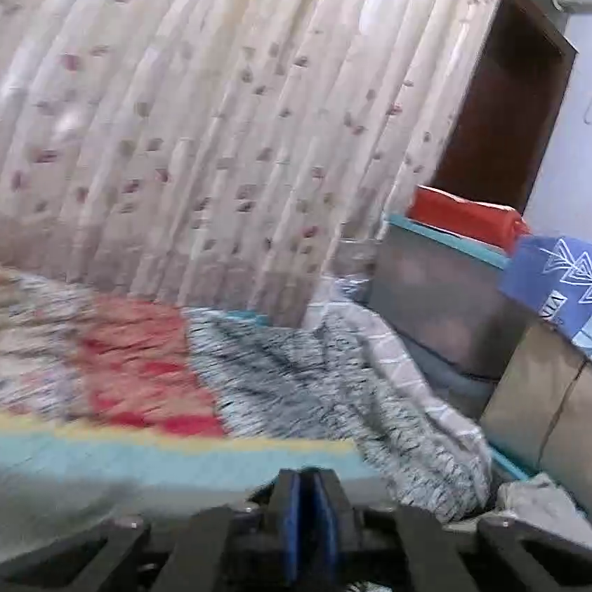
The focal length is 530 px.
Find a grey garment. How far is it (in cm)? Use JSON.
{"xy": [287, 383], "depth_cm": 110.9}
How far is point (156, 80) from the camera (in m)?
1.056
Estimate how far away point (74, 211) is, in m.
1.107
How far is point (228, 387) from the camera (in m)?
0.979
